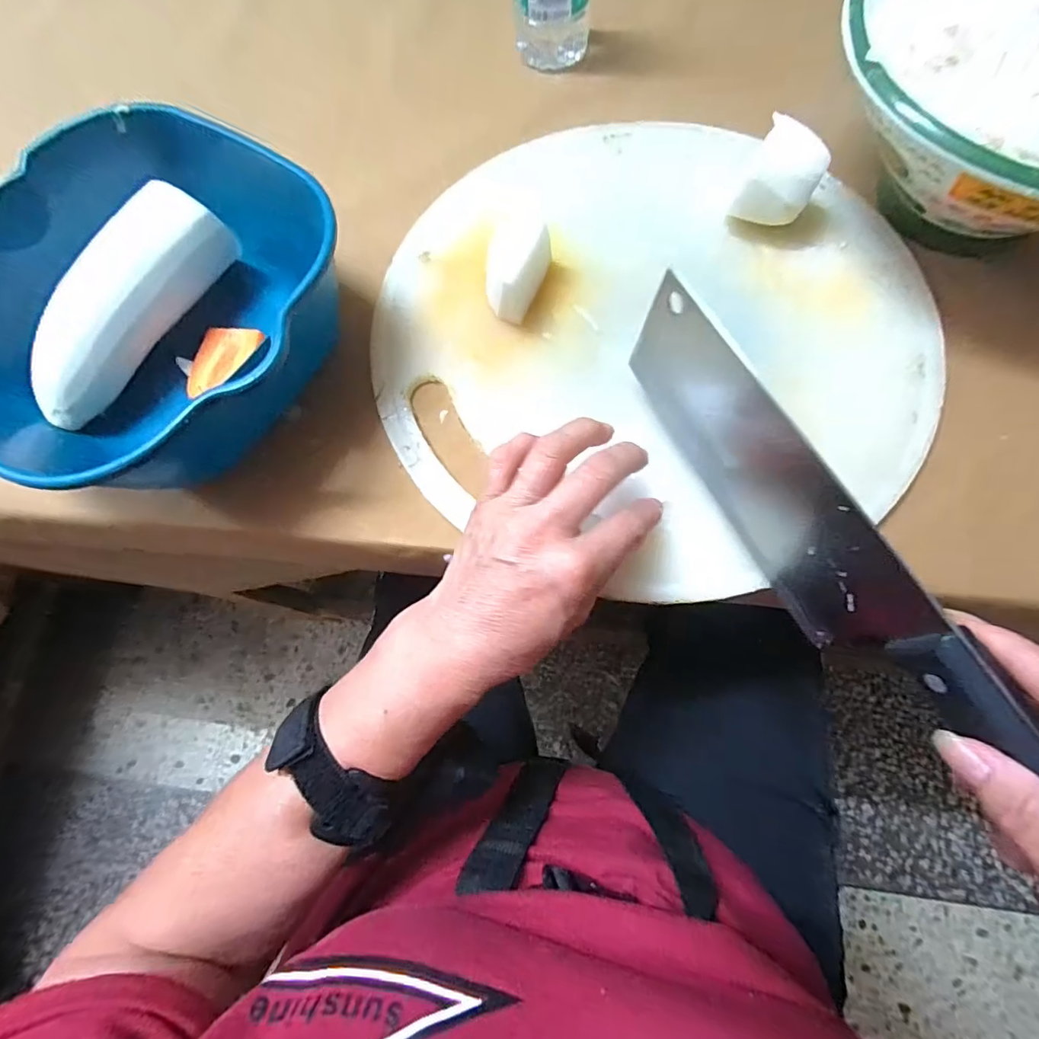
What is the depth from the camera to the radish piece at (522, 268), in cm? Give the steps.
Edge pixels: (537, 213), (495, 316)
Actual size across the line of sight ≈ 7.0 cm
Apparent size = √((537 − 495)² + (316 − 213)²) = 111 px
Focal length ≈ 500 px
Depth = focal length × actual size / apparent size = 500 × 7.0 / 111 = 31.5 cm
